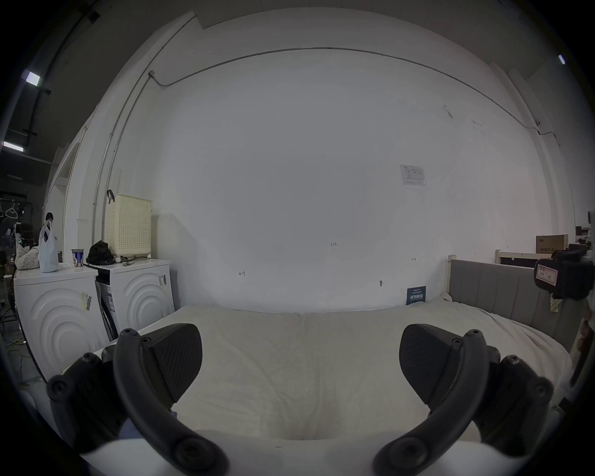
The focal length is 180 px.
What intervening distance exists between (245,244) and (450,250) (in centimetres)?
160.6

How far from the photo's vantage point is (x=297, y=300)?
3.825ft

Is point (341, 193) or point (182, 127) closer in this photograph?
point (341, 193)

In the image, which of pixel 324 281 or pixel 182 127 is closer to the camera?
pixel 324 281

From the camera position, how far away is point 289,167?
1203mm

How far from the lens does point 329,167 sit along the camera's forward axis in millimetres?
1181

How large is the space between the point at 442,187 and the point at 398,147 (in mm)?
496

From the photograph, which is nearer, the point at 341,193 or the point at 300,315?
the point at 300,315

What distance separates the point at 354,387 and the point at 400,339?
0.385 meters

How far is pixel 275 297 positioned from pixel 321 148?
112.5 cm

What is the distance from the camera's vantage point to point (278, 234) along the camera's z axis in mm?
1195

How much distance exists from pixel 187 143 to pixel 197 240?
36.73 inches

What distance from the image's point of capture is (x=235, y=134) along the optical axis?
1.247 m

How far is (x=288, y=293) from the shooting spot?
1173mm

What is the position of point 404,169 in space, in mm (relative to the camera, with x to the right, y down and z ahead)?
(824, -538, 1136)

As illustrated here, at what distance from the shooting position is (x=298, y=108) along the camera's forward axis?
3.969 feet

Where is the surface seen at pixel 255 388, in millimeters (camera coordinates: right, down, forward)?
(-134, 474, 419)

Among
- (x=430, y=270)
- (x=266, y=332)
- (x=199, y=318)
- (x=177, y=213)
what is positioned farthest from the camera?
(x=177, y=213)

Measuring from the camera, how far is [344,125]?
3.868 ft

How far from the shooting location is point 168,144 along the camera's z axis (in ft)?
4.308

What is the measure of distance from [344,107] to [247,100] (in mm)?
863

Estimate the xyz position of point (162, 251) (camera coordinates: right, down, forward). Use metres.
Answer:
(-1.215, 0.112, 1.280)

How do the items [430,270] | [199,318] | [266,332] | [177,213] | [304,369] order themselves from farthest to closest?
[177,213], [430,270], [199,318], [266,332], [304,369]
